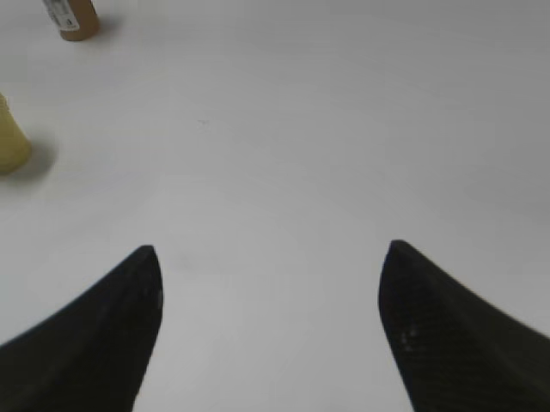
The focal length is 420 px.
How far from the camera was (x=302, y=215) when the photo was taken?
373 millimetres

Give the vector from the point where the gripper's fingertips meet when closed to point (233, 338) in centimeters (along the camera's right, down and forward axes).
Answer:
(-3.1, 8.6, 19.6)

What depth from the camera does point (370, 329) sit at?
1.040 ft

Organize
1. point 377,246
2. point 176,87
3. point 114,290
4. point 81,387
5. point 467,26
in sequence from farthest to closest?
point 467,26
point 176,87
point 377,246
point 114,290
point 81,387

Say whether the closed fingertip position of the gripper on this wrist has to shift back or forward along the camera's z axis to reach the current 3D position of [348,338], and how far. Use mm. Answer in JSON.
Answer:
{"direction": "forward", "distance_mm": 193}

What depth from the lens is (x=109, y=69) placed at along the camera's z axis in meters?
0.490

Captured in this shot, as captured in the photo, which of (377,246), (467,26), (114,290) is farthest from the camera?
(467,26)

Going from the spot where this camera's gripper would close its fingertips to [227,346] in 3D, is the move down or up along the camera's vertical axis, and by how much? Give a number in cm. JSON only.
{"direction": "down", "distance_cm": 9.0}

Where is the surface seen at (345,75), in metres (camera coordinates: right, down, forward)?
(0.076, -0.127, 0.468)

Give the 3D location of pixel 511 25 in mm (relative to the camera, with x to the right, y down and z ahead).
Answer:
(279, -196, 504)

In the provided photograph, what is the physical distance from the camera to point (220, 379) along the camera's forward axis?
0.991 feet

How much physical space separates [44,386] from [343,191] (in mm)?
341

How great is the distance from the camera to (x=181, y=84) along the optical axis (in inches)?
18.55

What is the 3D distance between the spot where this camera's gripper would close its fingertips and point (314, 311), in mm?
218

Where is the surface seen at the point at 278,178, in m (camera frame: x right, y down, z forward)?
(0.001, -0.011, 0.396)

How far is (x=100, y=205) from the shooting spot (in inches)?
15.25

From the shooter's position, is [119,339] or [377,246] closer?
[119,339]

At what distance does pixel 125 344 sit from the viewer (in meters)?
0.092

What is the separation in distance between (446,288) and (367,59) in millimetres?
429

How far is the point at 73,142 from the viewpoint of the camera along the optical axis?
43.1 centimetres

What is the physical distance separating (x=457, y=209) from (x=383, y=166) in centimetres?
7.4

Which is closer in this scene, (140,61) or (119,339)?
(119,339)

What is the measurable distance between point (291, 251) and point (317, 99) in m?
0.180

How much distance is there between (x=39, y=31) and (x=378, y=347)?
537mm

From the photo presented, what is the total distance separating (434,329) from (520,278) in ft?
0.957

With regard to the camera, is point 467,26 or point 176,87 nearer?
point 176,87

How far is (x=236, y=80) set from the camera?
1.548ft
